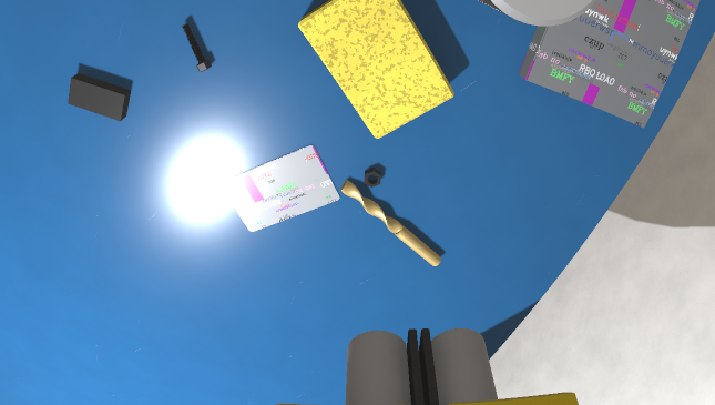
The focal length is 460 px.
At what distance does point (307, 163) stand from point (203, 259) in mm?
142

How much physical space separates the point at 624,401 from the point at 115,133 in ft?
2.30

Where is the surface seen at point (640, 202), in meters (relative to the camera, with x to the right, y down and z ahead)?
(0.452, -0.001, 0.644)

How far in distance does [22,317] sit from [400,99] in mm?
520

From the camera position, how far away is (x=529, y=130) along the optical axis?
34.7cm

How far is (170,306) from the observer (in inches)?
17.43

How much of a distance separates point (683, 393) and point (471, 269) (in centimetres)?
35.9

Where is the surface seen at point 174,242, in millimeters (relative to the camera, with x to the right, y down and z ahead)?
(-167, 36, 399)

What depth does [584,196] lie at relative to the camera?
1.252ft

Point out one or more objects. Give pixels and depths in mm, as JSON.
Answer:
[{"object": "sponge", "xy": [376, 54], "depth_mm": 290}, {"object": "card", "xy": [281, 189], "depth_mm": 371}, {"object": "book", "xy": [626, 29], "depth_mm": 286}, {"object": "bolt", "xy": [196, 50], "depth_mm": 301}, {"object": "block", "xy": [99, 97], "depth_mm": 310}, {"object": "nut", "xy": [375, 181], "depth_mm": 366}]

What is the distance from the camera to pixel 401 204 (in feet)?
1.25

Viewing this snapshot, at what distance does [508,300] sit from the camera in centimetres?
44.6

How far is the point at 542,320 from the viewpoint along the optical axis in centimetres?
79.4

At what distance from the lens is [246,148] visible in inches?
13.83

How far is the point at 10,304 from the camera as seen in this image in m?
0.45
